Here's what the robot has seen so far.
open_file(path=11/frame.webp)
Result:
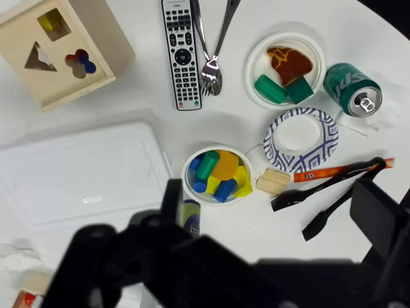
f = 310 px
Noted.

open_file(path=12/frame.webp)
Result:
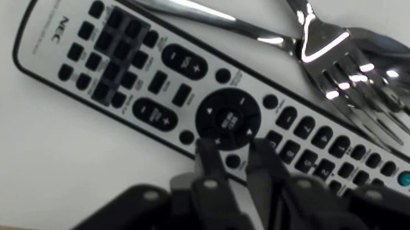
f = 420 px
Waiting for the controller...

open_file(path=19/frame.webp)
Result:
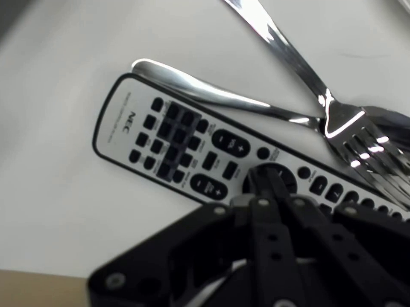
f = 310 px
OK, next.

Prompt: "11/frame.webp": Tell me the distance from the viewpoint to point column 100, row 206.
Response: 65 centimeters

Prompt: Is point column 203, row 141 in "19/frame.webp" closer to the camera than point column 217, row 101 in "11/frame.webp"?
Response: yes

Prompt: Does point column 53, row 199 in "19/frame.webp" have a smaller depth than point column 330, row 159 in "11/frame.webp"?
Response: yes

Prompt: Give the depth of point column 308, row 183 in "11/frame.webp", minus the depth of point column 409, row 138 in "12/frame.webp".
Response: 51 centimeters

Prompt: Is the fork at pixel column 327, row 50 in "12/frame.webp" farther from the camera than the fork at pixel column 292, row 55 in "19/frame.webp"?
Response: yes

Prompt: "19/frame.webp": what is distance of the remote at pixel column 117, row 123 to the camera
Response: 19 centimeters

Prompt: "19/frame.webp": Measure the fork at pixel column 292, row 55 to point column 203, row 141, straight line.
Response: 7 centimeters

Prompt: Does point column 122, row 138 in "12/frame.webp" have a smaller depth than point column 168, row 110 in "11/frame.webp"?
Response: yes

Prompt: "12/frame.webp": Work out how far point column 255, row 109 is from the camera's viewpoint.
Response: 20 centimeters

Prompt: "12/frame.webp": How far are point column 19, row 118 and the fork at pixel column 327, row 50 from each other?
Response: 16 centimeters

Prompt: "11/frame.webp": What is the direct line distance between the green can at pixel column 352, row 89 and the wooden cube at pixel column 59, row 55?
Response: 45 centimeters

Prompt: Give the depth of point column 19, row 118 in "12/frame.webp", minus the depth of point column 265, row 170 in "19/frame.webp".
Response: 4 centimeters

